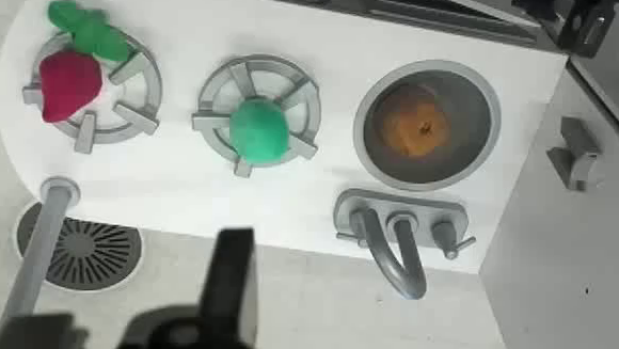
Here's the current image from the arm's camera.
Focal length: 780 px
What depth does the camera see the spot at 67,97 at, in millimeters? No need to be exact. 725
Between the spot at 67,97 and the spot at 437,273, what's the distance, in millimeters? No need to be exact. 938
Estimate how far the spot at 412,124 lies from the spot at 287,274 in the physical scene. Give it in millimeters. No need to be exact. 712
Please report the distance between the lens and the spot at 226,37. Give it in millimeters. No need to be exact. 777
which is nearer, the spot at 437,273 or the spot at 239,83 spot at 239,83
